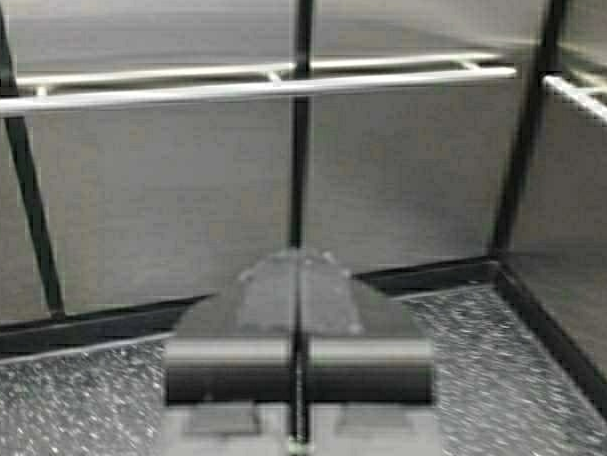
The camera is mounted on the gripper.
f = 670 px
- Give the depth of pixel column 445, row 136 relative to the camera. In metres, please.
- 1.189 m
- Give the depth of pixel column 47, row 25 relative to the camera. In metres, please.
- 0.912 m
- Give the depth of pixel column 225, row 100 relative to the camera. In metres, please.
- 0.988 m
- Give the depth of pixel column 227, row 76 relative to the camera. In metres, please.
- 1.020 m
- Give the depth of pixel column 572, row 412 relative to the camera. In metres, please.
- 1.154 m
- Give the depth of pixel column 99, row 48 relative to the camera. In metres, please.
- 0.947 m
